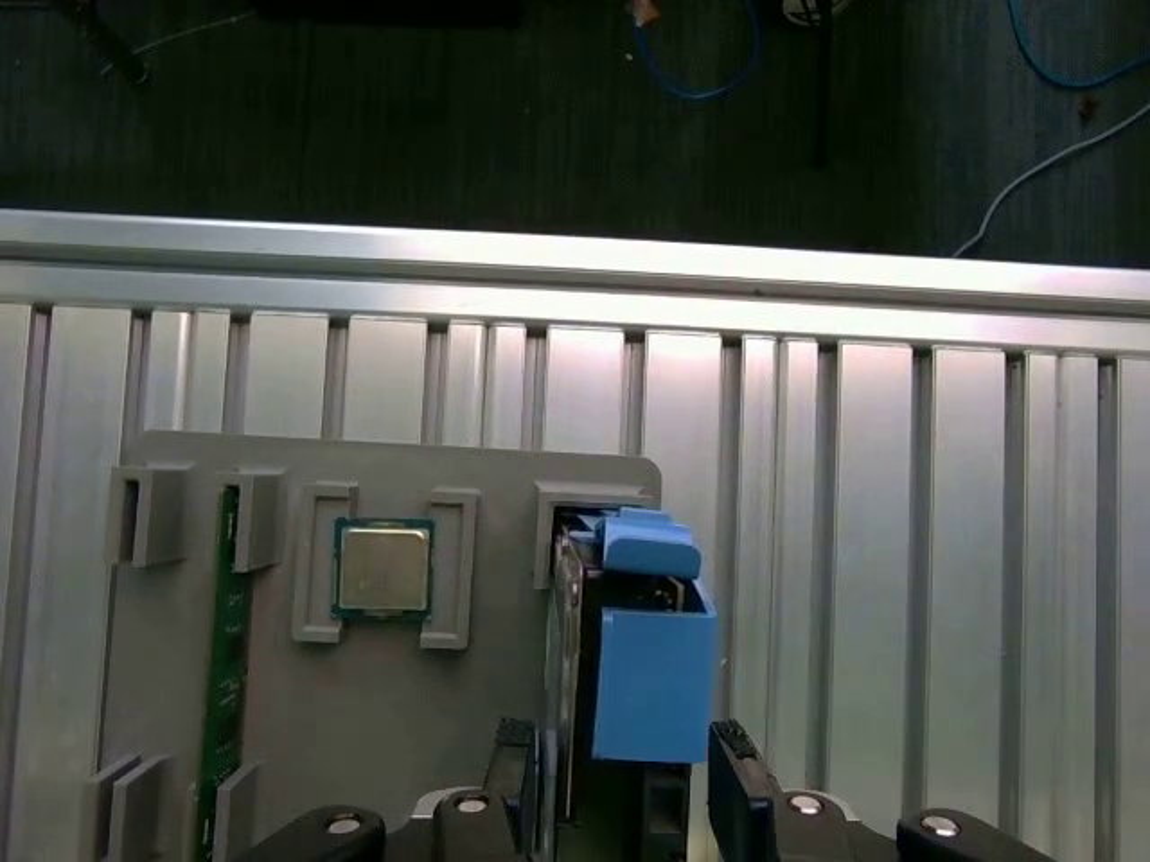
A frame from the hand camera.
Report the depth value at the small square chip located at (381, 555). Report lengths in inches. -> 10.2 in
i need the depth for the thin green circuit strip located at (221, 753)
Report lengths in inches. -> 9.9 in
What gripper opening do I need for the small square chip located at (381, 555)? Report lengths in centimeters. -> 3.5 cm
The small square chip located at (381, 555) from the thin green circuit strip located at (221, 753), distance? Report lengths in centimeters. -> 9.0 cm
